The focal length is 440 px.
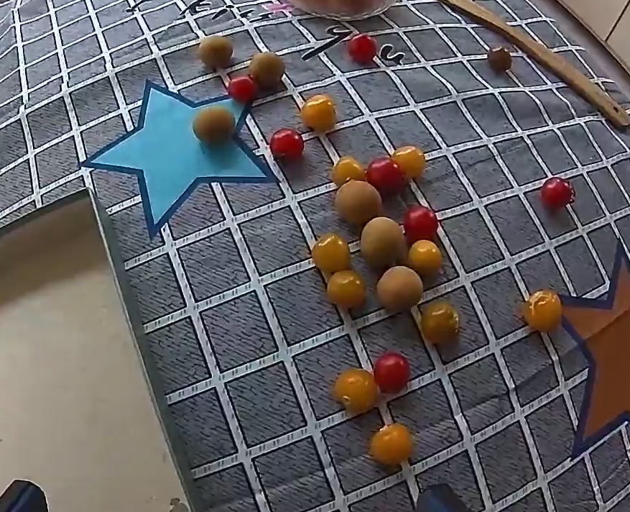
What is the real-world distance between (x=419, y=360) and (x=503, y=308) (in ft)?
0.223

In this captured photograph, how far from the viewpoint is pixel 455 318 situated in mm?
236

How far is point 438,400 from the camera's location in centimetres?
23.3

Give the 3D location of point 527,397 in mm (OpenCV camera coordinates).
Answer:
(132, 76, 238)

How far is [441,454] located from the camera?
22.1 centimetres

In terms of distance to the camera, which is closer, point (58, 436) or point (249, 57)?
point (58, 436)

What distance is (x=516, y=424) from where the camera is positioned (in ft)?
0.756

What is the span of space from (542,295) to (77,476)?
0.292m

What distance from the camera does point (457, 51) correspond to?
35.3 cm

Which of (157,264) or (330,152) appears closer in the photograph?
(157,264)

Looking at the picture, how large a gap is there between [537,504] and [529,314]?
113 millimetres

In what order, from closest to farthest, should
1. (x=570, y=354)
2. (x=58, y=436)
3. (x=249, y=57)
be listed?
1. (x=58, y=436)
2. (x=570, y=354)
3. (x=249, y=57)

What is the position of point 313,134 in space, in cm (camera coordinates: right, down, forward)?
(0.1, -8.5, 30.1)

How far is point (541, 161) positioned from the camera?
311 millimetres

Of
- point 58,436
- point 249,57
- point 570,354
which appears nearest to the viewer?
point 58,436

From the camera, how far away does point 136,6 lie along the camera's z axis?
364 mm

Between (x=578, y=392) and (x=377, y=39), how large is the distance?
0.305 m

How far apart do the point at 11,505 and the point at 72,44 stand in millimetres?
409

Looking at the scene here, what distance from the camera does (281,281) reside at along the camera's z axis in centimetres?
25.4

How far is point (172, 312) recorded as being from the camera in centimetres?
24.3

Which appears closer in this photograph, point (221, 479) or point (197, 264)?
point (221, 479)

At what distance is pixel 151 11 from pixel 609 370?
1.546 ft

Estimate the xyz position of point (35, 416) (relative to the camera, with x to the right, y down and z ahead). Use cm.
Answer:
(-16.2, 8.8, 20.8)
